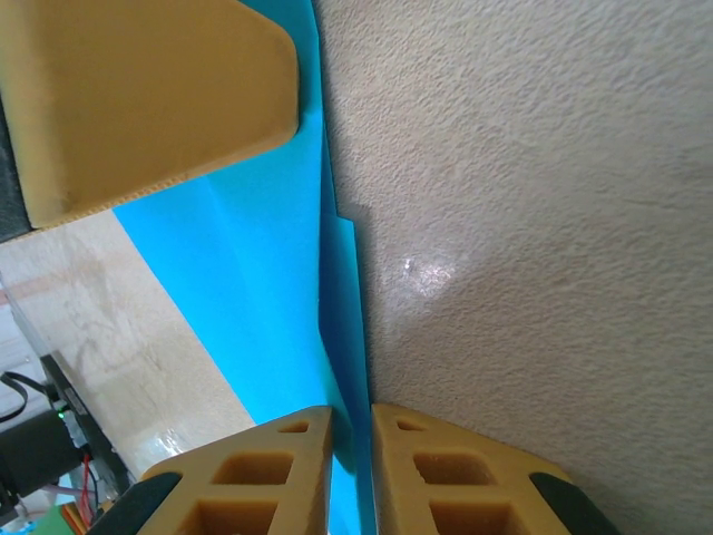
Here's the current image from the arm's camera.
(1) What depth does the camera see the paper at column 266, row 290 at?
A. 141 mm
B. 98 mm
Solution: B
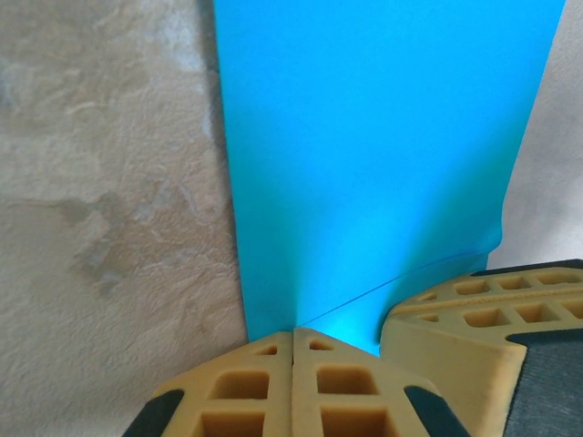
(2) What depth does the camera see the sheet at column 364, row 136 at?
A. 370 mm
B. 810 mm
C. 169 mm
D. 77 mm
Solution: D
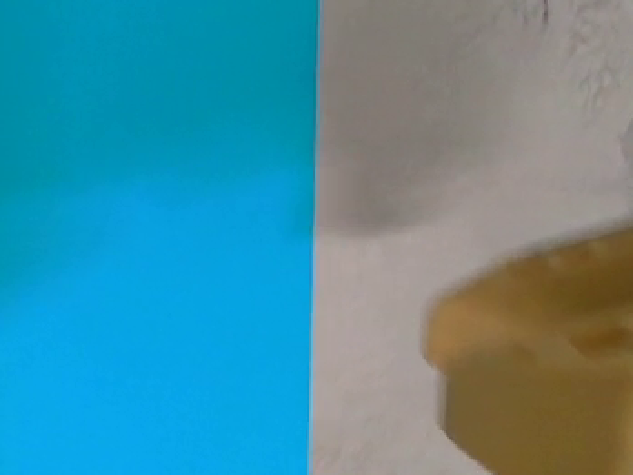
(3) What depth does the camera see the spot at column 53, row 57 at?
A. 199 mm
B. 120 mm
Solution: B
